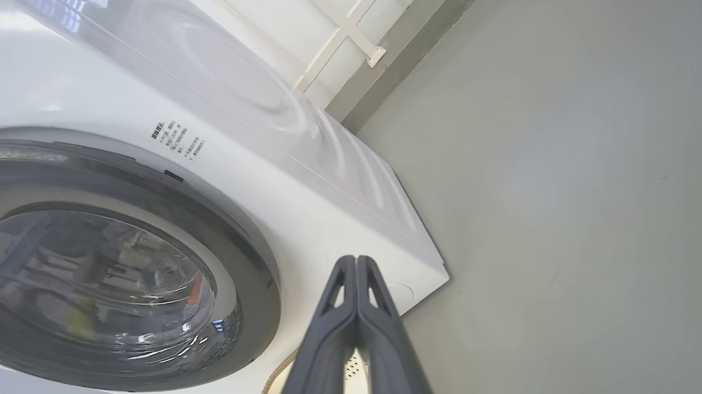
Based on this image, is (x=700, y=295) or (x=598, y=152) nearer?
(x=700, y=295)

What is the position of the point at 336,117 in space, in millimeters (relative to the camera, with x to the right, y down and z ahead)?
(-46, -260, 1070)

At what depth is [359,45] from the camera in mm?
1031

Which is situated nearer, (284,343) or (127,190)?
(127,190)

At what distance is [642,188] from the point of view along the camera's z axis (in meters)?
0.374

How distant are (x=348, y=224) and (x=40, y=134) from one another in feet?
1.062

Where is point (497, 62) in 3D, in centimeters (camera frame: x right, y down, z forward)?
(32.6, -29.8, 72.6)

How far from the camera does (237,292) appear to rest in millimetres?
395

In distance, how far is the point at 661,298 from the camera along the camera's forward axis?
30.7cm

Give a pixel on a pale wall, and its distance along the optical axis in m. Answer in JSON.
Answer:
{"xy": [325, 18], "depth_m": 0.996}

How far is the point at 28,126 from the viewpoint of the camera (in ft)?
0.957

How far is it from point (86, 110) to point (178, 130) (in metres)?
0.083

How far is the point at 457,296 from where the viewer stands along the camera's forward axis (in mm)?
498

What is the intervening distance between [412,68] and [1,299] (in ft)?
3.433

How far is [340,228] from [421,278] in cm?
16.8

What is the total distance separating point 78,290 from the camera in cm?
45.6

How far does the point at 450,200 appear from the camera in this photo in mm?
621

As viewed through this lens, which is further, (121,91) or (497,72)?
(497,72)
